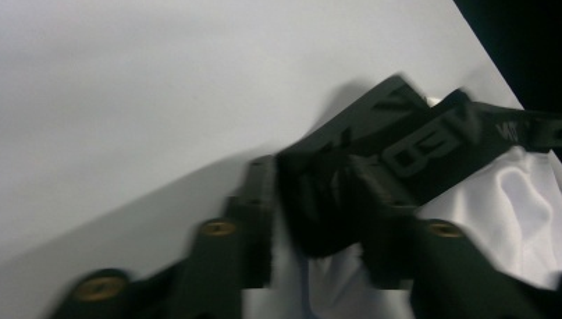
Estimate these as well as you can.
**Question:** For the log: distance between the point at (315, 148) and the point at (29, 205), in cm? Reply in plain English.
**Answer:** Taking depth into account, the point at (315, 148) and the point at (29, 205) are 9.3 cm apart.

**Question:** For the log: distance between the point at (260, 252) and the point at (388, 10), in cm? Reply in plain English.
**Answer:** Taking depth into account, the point at (260, 252) and the point at (388, 10) are 24.7 cm apart.

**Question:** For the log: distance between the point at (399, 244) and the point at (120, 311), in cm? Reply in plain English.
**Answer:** Taking depth into account, the point at (399, 244) and the point at (120, 311) are 6.2 cm apart.

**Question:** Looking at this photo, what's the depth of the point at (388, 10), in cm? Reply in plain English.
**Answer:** The distance between the lens and the point at (388, 10) is 24.9 cm.

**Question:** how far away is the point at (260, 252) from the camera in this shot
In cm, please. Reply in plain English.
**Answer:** Relative to the camera, the point at (260, 252) sits at a depth of 7.3 cm.

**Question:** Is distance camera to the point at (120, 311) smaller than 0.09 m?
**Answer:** yes

